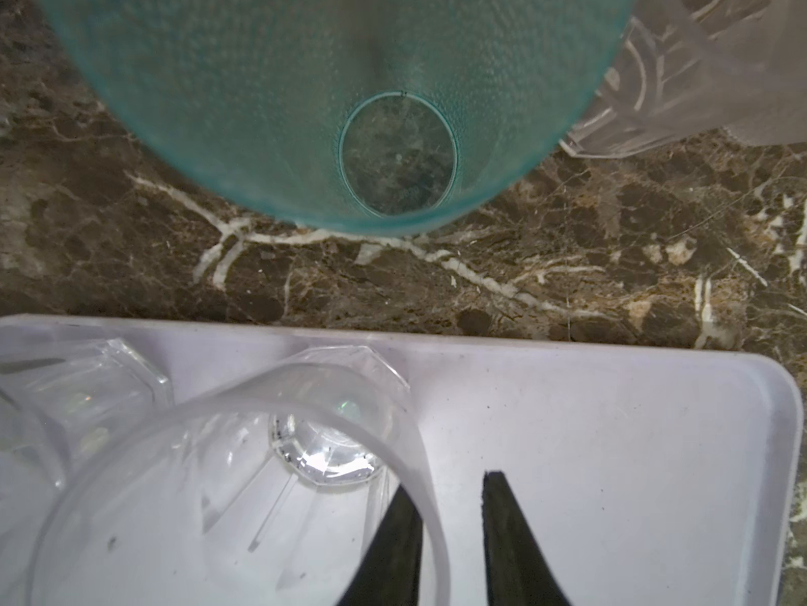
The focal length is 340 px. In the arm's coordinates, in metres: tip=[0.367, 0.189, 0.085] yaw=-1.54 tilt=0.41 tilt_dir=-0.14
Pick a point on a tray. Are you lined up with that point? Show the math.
Tray: pixel (642, 445)
Where the gripper would land: (438, 400)
Error right in the image ≈ 0.105 m
Error up in the image ≈ -0.026 m
Image right, in the arm's axes = (cos(yaw), sin(yaw)) = (cos(-1.54), sin(-1.54)) = (0.031, -1.000)
Image up, in the arm's axes = (-sin(yaw), cos(yaw)) = (1.000, 0.031)
Move = error right × image right + error up × image up = 0.105 × (0.031, -1.000) + (-0.026) × (1.000, 0.031) = (-0.023, -0.106) m
Target = tip + move = (0.367, 0.189) + (-0.023, -0.106) = (0.344, 0.083) m
Distance to move = √((-0.023)² + (-0.106)²) = 0.108 m
Lined up (within 0.02 m)? 0.108 ≥ 0.02, so no
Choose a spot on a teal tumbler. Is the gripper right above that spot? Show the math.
Teal tumbler: pixel (354, 112)
Where the gripper would land: (438, 400)
Error right in the image ≈ -0.036 m
Error up in the image ≈ 0.121 m
Image right, in the arm's axes = (cos(yaw), sin(yaw)) = (cos(-1.54), sin(-1.54)) = (0.031, -1.000)
Image up, in the arm's axes = (-sin(yaw), cos(yaw)) = (1.000, 0.031)
Move = error right × image right + error up × image up = -0.036 × (0.031, -1.000) + 0.121 × (1.000, 0.031) = (0.120, 0.040) m
Target = tip + move = (0.367, 0.189) + (0.120, 0.040) = (0.487, 0.229) m
Distance to move = √(0.120² + 0.040²) = 0.126 m
Lined up (within 0.02 m)? 0.126 ≥ 0.02, so no
